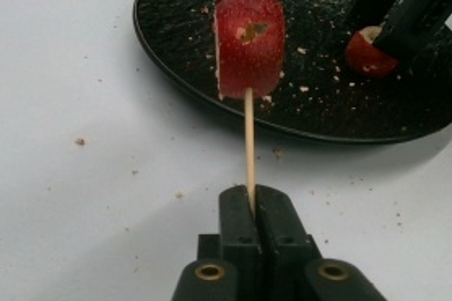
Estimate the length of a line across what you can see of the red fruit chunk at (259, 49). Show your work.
True size ≈ 1.7 cm
Edge pixels: (217, 49), (283, 49)
Size in the image = 283 - 217 = 66 px
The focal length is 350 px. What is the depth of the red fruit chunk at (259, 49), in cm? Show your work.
Distance = focal length × true size / size in the image = 350 × 1.7 / 66 = 9.0 cm
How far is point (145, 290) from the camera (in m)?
0.13
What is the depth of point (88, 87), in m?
0.19
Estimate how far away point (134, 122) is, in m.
0.18
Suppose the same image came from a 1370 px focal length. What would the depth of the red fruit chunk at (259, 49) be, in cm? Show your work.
Distance = focal length × true size / size in the image = 1370 × 1.7 / 66 = 35.3 cm
